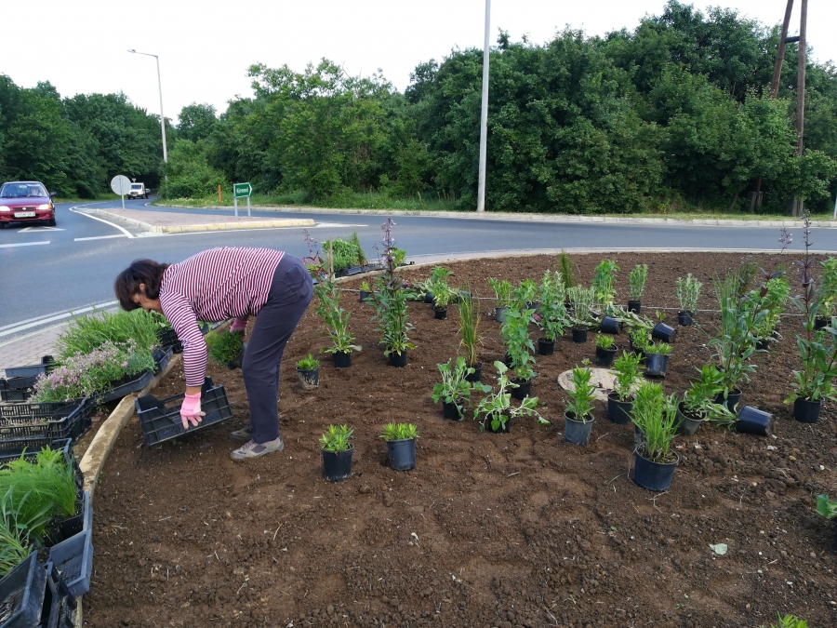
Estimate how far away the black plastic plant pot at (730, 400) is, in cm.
375.0
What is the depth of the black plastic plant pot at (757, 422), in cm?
346.9
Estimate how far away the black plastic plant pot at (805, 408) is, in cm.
364.8
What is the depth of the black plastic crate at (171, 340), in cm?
507.4
